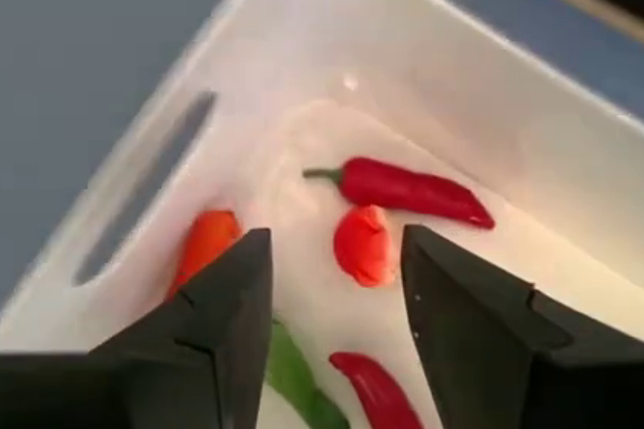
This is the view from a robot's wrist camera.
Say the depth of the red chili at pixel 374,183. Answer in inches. about 6.8 inches
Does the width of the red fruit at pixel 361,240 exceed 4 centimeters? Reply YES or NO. NO
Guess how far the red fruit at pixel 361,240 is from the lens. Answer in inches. about 6.6 inches
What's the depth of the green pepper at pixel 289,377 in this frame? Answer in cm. about 16.9 centimeters
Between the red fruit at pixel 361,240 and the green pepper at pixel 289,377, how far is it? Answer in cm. about 5.3 centimeters
